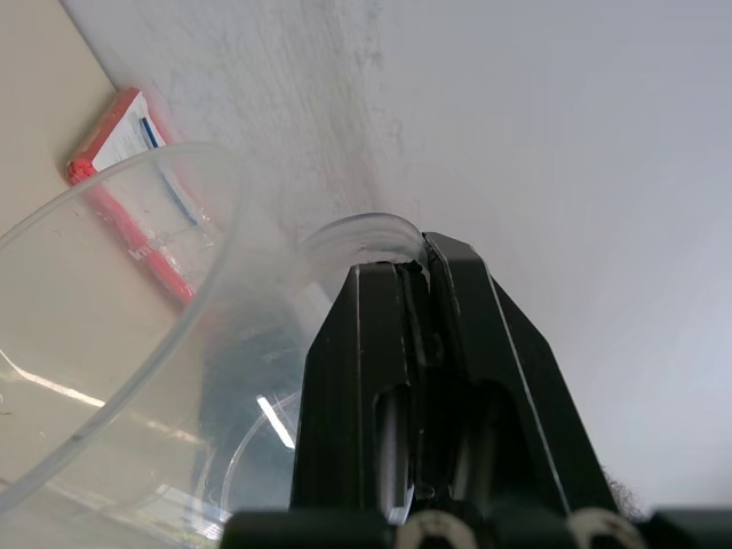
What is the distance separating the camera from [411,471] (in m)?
0.067

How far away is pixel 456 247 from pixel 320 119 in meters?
0.546

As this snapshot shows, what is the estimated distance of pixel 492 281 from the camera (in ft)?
0.234

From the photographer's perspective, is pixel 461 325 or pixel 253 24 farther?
pixel 253 24

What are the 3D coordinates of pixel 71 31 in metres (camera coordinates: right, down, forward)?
(-0.339, -0.276, 0.510)

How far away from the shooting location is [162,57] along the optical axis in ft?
1.778

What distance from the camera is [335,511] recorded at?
55 mm

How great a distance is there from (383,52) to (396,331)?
544 mm

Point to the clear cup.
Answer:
[114, 342]

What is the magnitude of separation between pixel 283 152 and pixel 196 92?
13.1cm

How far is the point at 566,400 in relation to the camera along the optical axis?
0.060m

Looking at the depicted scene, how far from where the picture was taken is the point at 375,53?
0.537 meters

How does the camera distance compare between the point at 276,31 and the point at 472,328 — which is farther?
the point at 276,31

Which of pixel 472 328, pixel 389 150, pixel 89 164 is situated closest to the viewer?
pixel 472 328

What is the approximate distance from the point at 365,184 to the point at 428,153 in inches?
3.81

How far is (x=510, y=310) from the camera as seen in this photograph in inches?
2.66

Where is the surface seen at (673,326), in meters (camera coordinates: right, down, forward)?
(0.529, 0.096, 0.764)

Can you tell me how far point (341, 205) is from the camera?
0.654 m
